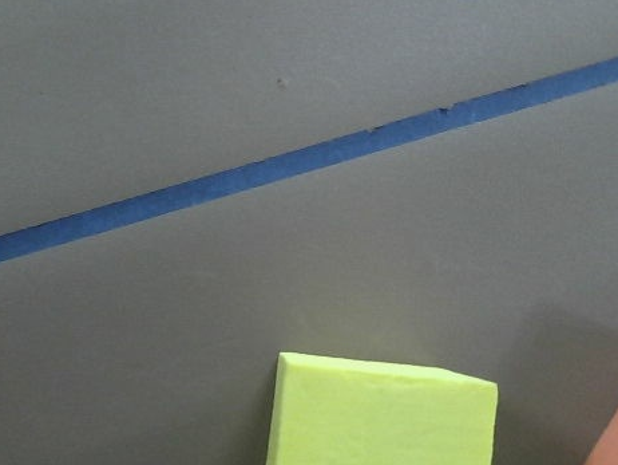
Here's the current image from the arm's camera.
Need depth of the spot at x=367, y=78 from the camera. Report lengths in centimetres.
About 25.4 centimetres.
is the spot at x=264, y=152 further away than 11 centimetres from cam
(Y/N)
Y
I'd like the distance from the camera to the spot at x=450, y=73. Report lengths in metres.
0.257 metres from the camera.
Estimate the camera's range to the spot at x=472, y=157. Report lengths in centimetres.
Depth: 25.2 centimetres.
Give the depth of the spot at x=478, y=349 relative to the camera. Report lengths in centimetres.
That's 24.1 centimetres.
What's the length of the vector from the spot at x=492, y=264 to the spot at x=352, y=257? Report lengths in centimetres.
5.5 centimetres or so.
